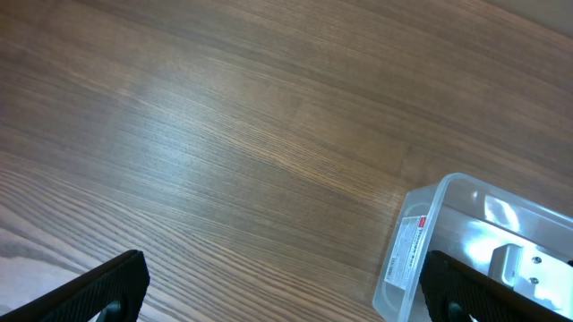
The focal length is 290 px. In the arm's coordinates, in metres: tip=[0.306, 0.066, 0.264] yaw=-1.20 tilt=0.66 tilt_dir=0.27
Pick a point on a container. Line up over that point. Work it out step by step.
Container: pixel (464, 218)
Going straight down, the gripper lands at: (267, 232)
Offset right in the picture ≈ 0.269 m
Offset up in the picture ≈ 0.020 m
Picture right, in the arm's axes = (cos(yaw), sin(yaw)) = (cos(-1.20), sin(-1.20)) = (0.362, -0.932)
Picture up, in the arm's axes = (-sin(yaw), cos(yaw)) = (0.932, 0.362)
Move = offset right × picture right + offset up × picture up = 0.269 × (0.362, -0.932) + 0.020 × (0.932, 0.362) = (0.116, -0.243) m
Target = tip + move = (0.306, 0.066) + (0.116, -0.243) = (0.422, -0.177) m
Distance to move = √(0.116² + (-0.243)²) = 0.269 m
Lined up already (within 0.02 m)? 0.269 ≥ 0.02, so no
